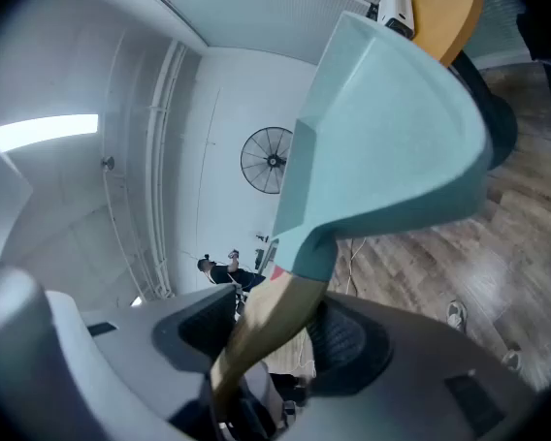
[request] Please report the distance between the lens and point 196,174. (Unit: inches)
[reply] 82.2 in
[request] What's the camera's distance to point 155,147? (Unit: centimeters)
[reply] 156.1 cm
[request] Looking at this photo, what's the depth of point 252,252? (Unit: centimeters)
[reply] 263.7 cm
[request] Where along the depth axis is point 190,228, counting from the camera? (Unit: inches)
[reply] 101.1 in
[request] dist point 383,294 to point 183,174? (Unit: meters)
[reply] 2.895 m
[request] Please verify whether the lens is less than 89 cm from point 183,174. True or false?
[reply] false
